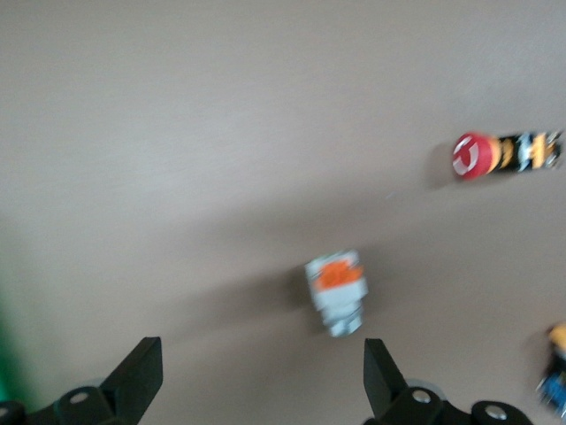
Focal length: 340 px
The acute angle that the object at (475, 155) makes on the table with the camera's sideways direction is 8 degrees.
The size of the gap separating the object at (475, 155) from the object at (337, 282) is 11 centimetres.
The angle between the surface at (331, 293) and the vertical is 84 degrees.
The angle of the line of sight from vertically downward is 7 degrees.
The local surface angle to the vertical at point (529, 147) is 83 degrees.
